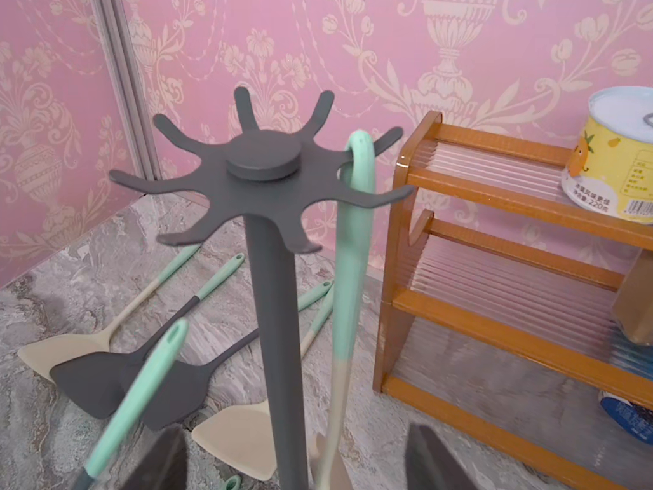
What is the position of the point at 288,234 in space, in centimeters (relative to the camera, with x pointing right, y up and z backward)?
(-1.1, 0.3, -12.5)

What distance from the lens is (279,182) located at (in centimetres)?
13.8

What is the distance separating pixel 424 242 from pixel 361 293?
326mm

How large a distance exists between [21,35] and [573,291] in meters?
0.820

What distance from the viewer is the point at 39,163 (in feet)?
2.305

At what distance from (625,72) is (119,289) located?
2.270ft

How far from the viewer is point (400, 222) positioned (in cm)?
37.7

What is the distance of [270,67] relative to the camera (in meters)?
0.619

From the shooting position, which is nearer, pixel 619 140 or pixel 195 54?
pixel 619 140

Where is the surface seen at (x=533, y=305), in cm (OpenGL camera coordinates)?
(20.2, -5.3, -44.7)

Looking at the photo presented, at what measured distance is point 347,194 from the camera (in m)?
0.138

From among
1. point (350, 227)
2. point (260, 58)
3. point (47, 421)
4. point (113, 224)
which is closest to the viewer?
point (350, 227)

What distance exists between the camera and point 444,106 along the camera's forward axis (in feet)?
1.716

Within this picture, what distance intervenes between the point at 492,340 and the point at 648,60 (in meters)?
0.281

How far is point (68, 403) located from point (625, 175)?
0.604 m

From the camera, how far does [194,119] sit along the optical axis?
2.519 ft

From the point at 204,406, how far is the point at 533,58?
51.8 cm

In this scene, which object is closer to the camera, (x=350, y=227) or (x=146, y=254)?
(x=350, y=227)

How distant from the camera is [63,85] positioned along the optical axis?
692 mm

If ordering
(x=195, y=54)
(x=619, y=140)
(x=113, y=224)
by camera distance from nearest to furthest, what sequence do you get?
1. (x=619, y=140)
2. (x=195, y=54)
3. (x=113, y=224)

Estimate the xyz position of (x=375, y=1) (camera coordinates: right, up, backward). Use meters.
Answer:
(0.057, 0.271, -0.495)

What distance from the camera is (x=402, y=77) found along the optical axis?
0.529m

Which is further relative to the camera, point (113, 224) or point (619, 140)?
point (113, 224)
